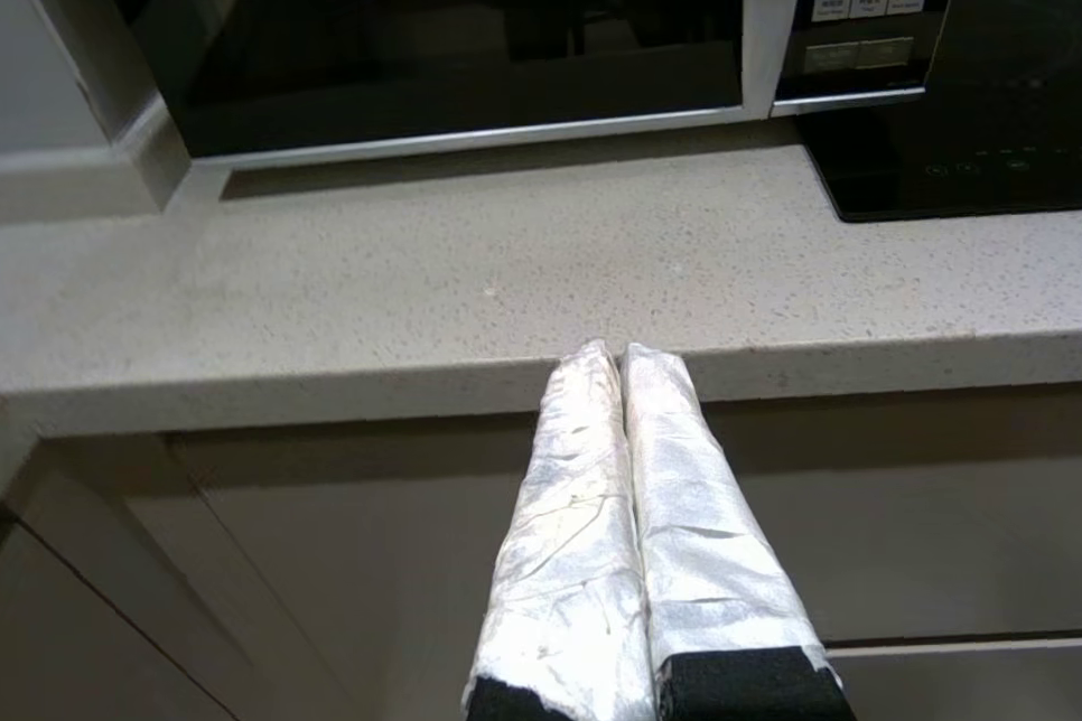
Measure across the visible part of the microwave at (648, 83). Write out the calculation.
Real size ≈ 47.5 cm
Edge pixels: (157, 83), (925, 83)
Size in pixels = 925 − 157 = 768 px
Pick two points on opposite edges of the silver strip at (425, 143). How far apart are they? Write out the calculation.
Real size ≈ 34.7 cm
Edge pixels: (212, 165), (746, 112)
Size in pixels = √((746 − 212)² + (165 − 112)²) = 537 px
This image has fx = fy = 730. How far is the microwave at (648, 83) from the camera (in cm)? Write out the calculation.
Depth = focal length × real size / size in pixels = 730 × 47.5 / 768 = 45.1 cm
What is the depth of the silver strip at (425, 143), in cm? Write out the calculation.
Depth = focal length × real size / size in pixels = 730 × 34.7 / 537 = 47.2 cm
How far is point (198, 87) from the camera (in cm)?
43.5
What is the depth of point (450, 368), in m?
0.371
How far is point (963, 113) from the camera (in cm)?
48.7
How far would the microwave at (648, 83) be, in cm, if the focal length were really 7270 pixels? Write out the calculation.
Depth = focal length × real size / size in pixels = 7270 × 47.5 / 768 = 449.6 cm
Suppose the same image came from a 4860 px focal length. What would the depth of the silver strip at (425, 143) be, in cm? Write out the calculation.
Depth = focal length × real size / size in pixels = 4860 × 34.7 / 537 = 314.0 cm
